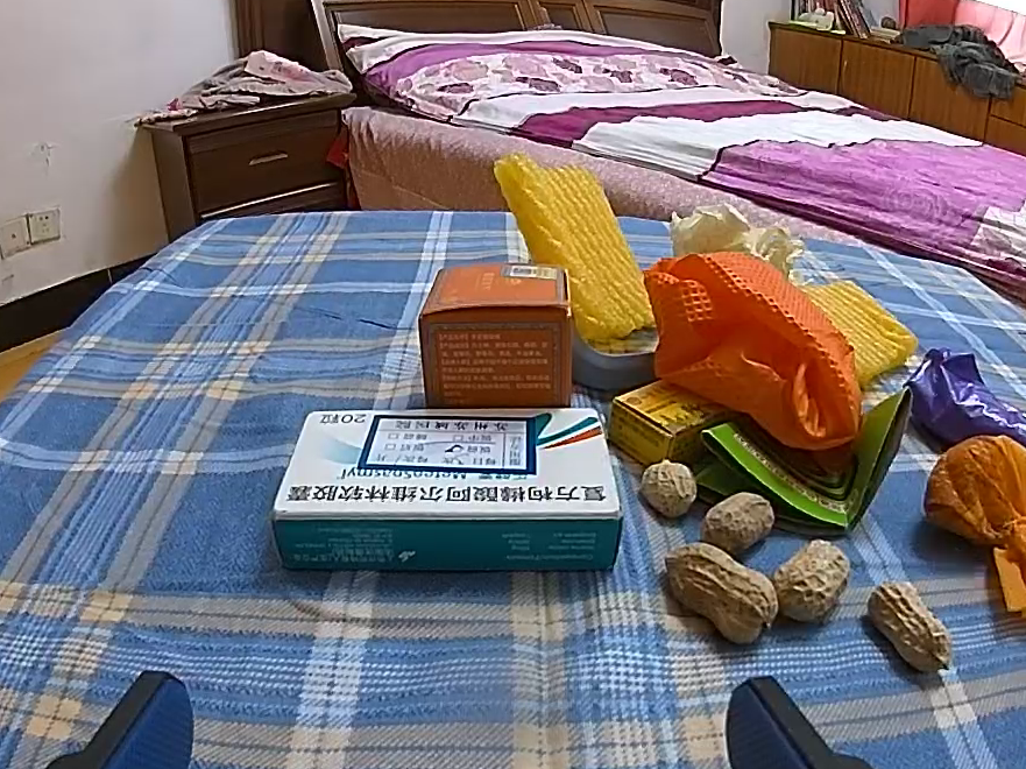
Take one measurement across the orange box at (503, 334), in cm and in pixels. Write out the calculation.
Real span ≈ 4.4 cm
Edges: (421, 336), (572, 334)
Apparent span = √((572 − 421)² + (336 − 334)²) = 151 px
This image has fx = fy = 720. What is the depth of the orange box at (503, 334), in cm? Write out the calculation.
Distance = focal length × real span / apparent span = 720 × 4.4 / 151 = 21.0 cm
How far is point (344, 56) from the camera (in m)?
1.670
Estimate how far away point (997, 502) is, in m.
0.179
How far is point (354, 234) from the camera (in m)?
0.422
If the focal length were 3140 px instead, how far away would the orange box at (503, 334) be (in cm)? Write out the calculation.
Distance = focal length × real span / apparent span = 3140 × 4.4 / 151 = 91.5 cm
